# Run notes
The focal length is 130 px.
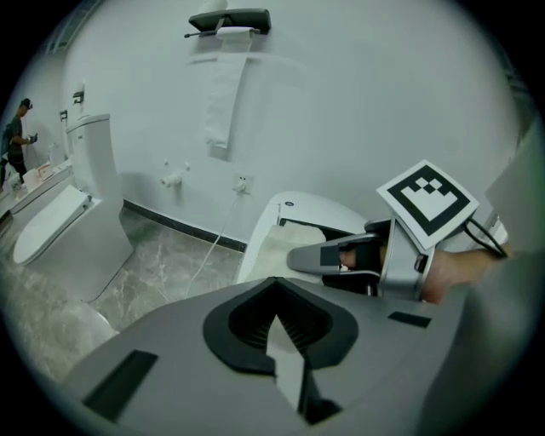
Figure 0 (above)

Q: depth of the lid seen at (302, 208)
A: Approximately 30.3 cm
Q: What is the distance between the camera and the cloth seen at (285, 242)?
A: Approximately 17.2 cm
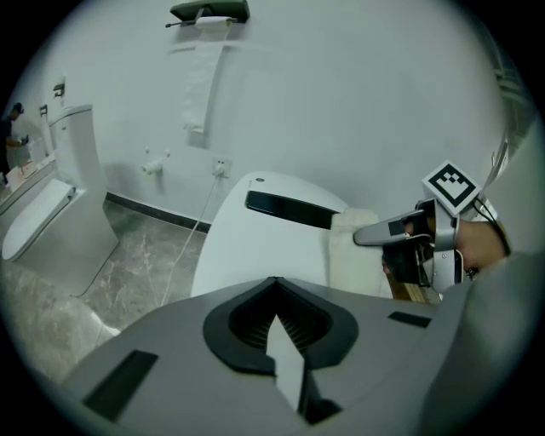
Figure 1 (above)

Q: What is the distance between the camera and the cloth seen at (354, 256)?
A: Approximately 17.7 cm
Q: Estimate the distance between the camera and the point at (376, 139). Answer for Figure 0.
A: Approximately 35.7 cm
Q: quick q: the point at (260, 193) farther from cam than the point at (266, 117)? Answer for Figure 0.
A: Yes
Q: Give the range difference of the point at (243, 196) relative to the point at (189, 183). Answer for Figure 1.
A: Approximately -30.2 cm
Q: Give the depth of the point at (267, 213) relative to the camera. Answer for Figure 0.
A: Approximately 27.8 cm
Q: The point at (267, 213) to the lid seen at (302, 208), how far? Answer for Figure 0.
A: Approximately 8.7 cm
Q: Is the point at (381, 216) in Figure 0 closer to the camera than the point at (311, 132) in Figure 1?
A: No
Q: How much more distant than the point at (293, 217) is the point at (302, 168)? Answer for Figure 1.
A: Approximately 24.8 cm
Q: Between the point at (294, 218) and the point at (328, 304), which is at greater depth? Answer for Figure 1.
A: The point at (294, 218)
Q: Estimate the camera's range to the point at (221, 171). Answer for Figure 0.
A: Approximately 51.3 cm
